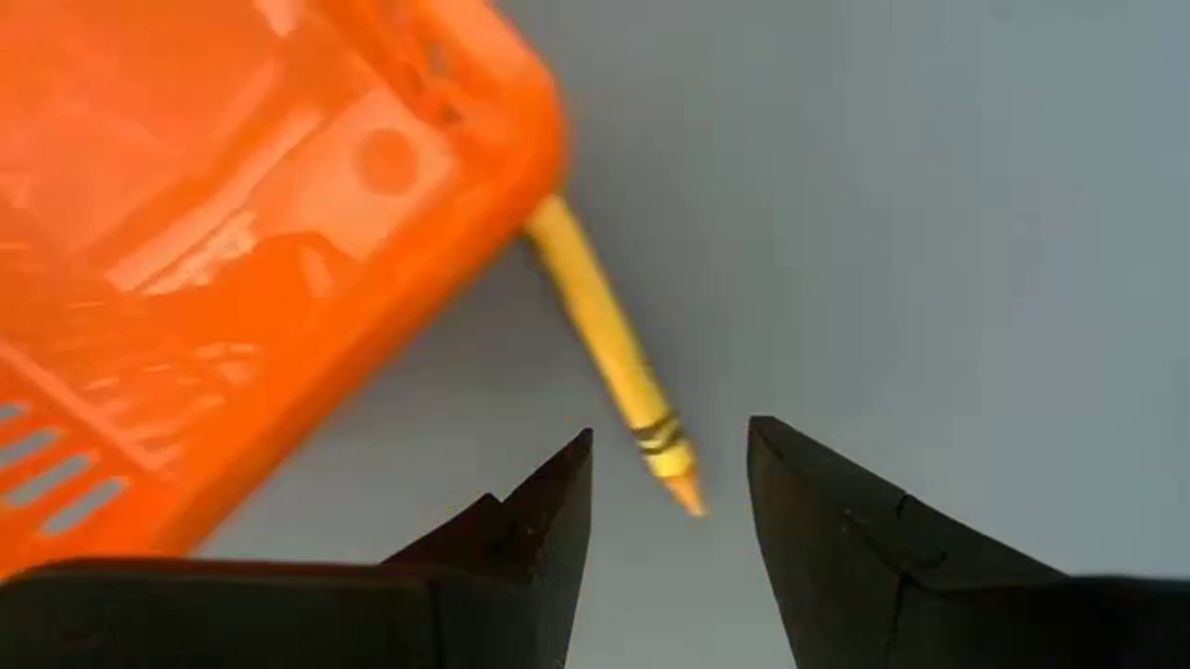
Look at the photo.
Q: How distant is the orange-gold crayon @ [605, 344] from the orange tray @ [205, 261]? Answer in millimeters. Number only.
A: 77
Q: From the image, estimate how long the orange-gold crayon @ [605, 344] really is. Answer in millimeters. Number only.
A: 74
Q: Report the depth value at the orange tray @ [205, 261]. Answer in millimeters. Number only.
A: 112
Q: Guess how far the orange-gold crayon @ [605, 344] is from the lens. Answer in millimeters. Number only.
A: 118
